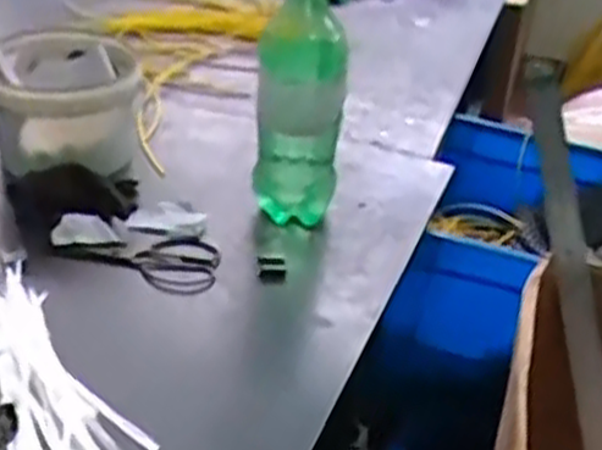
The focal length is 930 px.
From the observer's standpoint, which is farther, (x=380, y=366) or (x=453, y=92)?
(x=453, y=92)

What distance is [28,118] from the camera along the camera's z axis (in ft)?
3.349

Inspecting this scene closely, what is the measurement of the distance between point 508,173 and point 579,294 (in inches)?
9.90

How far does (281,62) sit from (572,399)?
495 millimetres

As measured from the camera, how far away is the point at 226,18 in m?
1.381

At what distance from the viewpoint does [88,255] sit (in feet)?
3.239

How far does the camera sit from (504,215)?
4.152 ft

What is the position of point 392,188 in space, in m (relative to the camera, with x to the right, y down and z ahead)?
(0.107, -0.043, 1.100)

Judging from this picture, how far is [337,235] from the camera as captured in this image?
105.4 cm

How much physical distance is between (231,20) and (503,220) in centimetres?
48.8

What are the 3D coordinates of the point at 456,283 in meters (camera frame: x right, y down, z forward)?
(0.188, 0.071, 1.138)

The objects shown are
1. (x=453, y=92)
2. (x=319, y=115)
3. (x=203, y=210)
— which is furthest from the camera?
(x=453, y=92)

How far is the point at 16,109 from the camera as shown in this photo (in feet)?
3.338

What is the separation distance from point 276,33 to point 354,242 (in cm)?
24.9

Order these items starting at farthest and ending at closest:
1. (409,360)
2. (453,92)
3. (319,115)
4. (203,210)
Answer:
(453,92), (409,360), (203,210), (319,115)

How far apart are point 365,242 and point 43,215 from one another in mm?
350

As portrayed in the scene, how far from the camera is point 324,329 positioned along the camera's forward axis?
3.200ft

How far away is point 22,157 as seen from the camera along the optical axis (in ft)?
3.462

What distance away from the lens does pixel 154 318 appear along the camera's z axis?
97.3 centimetres

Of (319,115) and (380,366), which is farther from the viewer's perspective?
(380,366)

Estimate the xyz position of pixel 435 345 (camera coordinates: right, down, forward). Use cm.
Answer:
(17.0, 15.3, 118.6)

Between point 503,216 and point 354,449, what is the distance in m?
0.536
